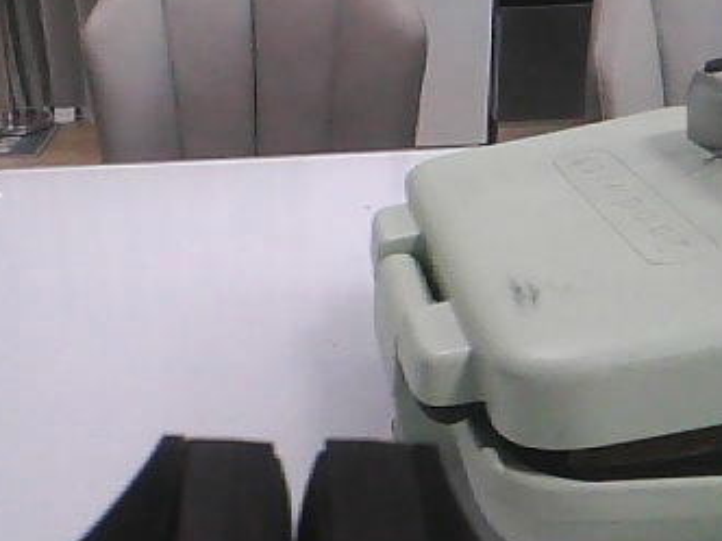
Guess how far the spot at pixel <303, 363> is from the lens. 22.4 in.
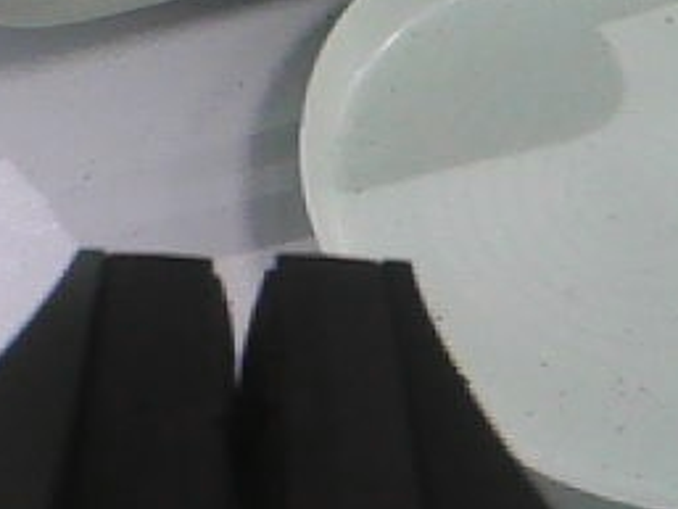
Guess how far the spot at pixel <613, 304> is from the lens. 13.9 in.
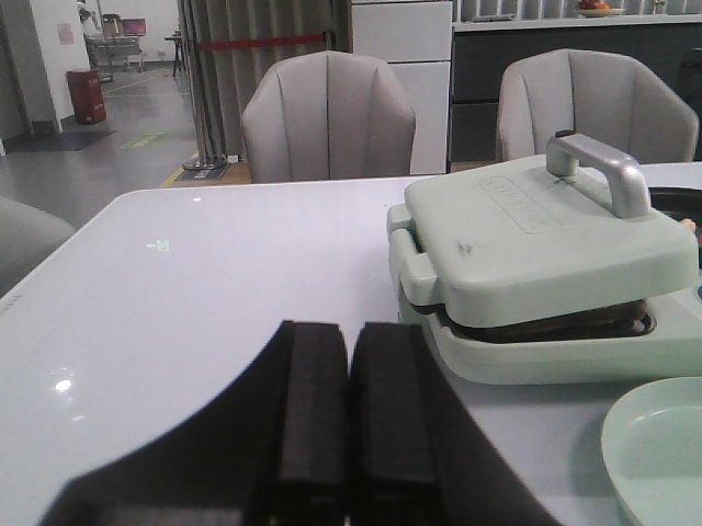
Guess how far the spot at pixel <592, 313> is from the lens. 14.3 in.
